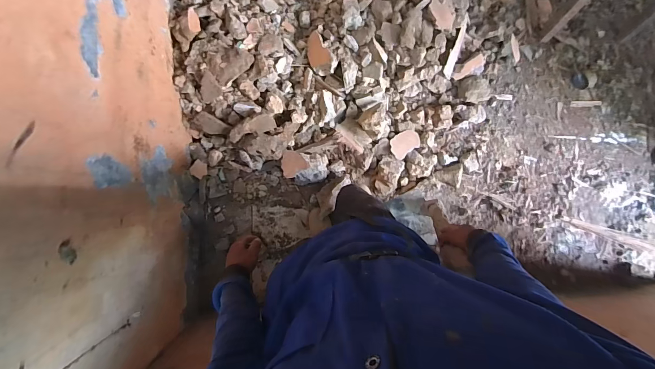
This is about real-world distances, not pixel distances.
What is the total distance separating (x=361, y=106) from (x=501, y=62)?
0.771 metres

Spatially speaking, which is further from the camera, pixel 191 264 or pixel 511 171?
pixel 511 171

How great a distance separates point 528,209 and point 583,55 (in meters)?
0.884

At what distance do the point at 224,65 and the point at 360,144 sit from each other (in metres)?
0.636

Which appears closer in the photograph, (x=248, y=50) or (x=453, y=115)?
(x=248, y=50)

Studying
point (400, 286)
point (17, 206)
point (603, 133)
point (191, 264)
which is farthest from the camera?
point (603, 133)

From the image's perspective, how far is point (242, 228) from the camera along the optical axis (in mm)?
1475

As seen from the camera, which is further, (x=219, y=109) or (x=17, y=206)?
(x=219, y=109)

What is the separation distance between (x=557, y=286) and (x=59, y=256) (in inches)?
75.51

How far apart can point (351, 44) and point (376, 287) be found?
3.767 feet

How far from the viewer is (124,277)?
0.826 metres

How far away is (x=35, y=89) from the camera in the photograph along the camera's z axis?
0.566 meters

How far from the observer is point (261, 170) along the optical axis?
144.7 cm

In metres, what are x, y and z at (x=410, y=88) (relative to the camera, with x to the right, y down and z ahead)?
(0.383, -0.442, 1.486)

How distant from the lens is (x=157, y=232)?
40.29 inches

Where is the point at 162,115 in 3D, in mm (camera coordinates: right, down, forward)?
(-558, -234, 1096)

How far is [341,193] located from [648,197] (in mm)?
1763

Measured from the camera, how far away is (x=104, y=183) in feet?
2.476

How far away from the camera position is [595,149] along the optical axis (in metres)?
1.666

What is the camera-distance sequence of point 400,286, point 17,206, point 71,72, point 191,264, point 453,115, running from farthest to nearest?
1. point 453,115
2. point 191,264
3. point 71,72
4. point 17,206
5. point 400,286

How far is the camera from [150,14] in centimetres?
103.2

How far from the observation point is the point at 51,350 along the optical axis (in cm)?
58.3

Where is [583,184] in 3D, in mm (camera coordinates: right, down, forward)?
(1305, -1, 1652)
